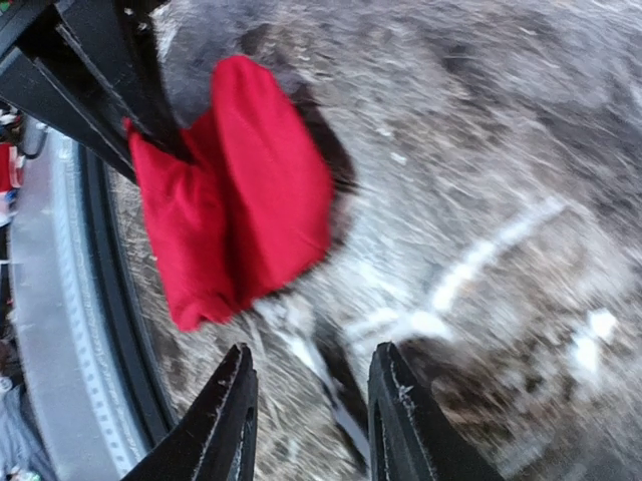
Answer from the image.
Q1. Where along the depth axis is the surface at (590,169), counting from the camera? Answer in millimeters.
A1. 62 mm

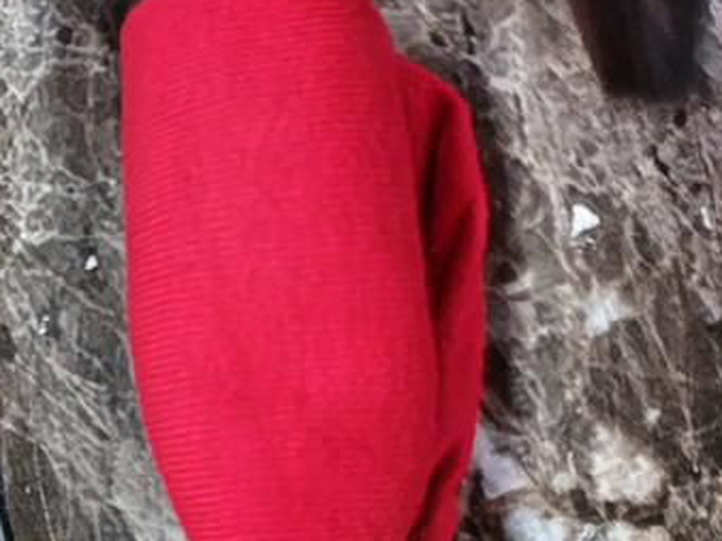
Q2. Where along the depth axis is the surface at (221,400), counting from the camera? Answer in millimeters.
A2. 63 mm

